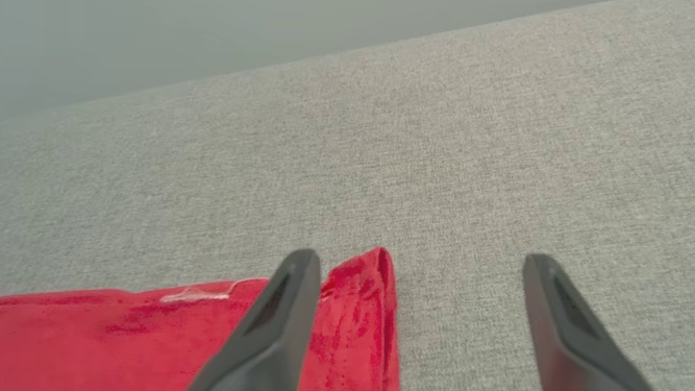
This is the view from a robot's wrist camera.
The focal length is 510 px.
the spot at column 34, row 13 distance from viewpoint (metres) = 0.607
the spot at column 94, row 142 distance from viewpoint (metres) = 0.332
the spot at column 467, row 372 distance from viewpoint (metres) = 0.156
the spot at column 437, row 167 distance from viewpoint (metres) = 0.229
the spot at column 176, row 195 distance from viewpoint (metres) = 0.261
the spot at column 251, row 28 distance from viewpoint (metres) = 0.590
